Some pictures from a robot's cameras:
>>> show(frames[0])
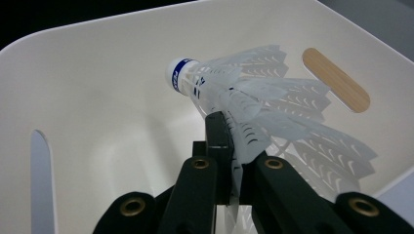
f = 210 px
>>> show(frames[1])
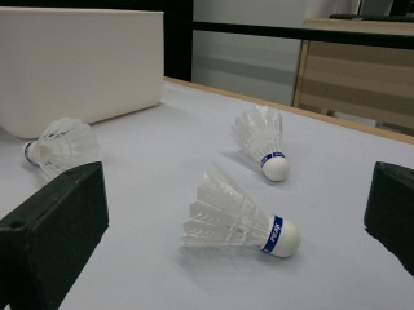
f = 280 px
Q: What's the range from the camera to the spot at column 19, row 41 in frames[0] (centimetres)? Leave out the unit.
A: 13.9
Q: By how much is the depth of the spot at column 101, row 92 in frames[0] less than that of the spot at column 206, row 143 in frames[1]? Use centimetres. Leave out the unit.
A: 15.8
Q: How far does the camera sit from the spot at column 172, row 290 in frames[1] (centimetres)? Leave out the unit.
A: 17.1
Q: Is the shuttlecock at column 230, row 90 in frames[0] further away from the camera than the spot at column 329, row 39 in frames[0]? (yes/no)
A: No.
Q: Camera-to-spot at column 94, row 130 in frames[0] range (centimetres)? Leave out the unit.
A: 22.0
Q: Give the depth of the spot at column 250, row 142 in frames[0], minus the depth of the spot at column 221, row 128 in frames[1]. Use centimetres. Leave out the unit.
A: -32.7
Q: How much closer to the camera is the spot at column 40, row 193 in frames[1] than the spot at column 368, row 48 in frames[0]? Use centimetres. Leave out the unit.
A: 9.8
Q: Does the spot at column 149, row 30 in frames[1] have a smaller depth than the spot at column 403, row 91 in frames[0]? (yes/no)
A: No.
